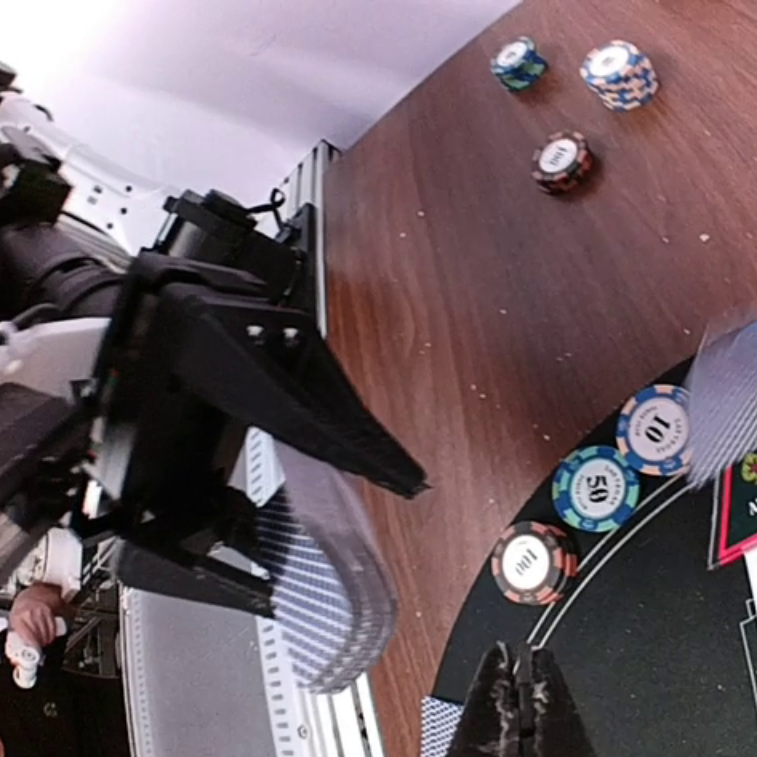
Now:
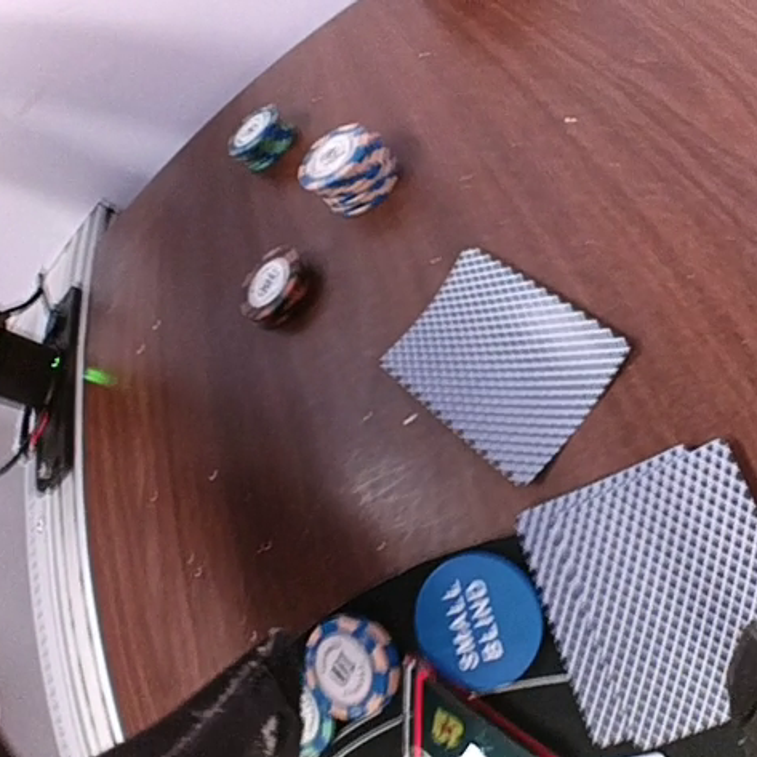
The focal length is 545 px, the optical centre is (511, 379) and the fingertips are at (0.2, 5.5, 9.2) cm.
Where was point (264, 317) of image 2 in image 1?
[559, 180]
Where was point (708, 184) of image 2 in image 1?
out of view
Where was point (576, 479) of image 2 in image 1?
out of view
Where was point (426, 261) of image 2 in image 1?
[700, 134]
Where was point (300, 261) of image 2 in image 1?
[585, 140]
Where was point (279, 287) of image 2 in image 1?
[572, 156]
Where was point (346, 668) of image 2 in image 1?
[661, 428]
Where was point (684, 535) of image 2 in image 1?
out of view
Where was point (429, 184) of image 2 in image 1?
[689, 85]
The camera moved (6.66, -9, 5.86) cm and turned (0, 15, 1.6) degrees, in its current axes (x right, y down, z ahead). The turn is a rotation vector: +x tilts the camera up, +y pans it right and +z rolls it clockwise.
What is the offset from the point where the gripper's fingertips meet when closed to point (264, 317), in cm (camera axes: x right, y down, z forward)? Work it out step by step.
Same point in image 1: (559, 180)
Lens distortion: too large to triangulate
Estimated depth ≈ 25.4 cm
Right of the camera ≈ -12.5 cm
Down from the camera ≈ -3.1 cm
Offset = (right, down, depth) - fingertips = (-12.5, -3.1, 25.4) - (0.2, 5.5, 9.2) = (-12.7, -8.6, 16.2) cm
Would the fingertips close on that exact spot? no
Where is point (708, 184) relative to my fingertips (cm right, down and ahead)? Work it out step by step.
Same point in image 1: out of view, so can't triangulate
Estimated depth ≈ 19.6 cm
Right of the camera ≈ 7.7 cm
Down from the camera ≈ -7.7 cm
Offset = (right, down, depth) - fingertips = (7.7, -7.7, 19.6) - (0.2, 5.5, 9.2) = (7.5, -13.2, 10.4) cm
Would the fingertips close on that exact spot? no
